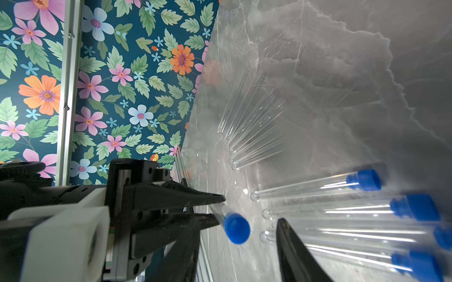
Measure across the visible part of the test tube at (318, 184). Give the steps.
Real size ≈ 12.9 cm
Edges: (264, 189), (379, 179)
Size in the image = √((379 − 264)² + (189 − 179)²) = 115 px
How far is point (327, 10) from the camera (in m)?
0.192
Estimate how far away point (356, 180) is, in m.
0.134
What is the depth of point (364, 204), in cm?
13.3
